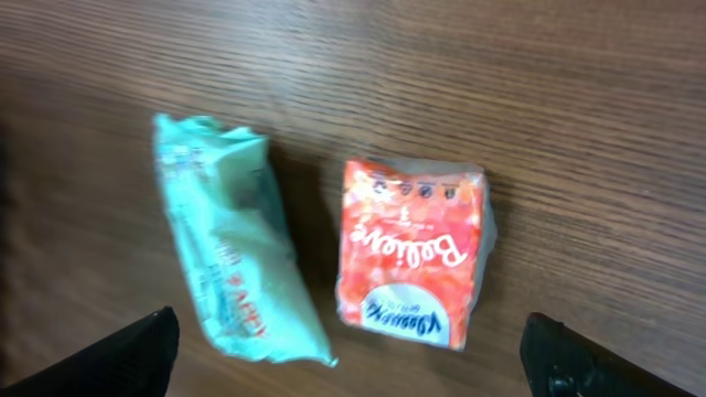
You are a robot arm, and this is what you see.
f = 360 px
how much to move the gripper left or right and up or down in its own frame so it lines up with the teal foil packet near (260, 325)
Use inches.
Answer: 1.4 inches to the left; 1.4 inches down.
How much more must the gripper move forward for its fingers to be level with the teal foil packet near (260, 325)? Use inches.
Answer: 1.5 inches.
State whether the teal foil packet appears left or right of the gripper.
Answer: Left.
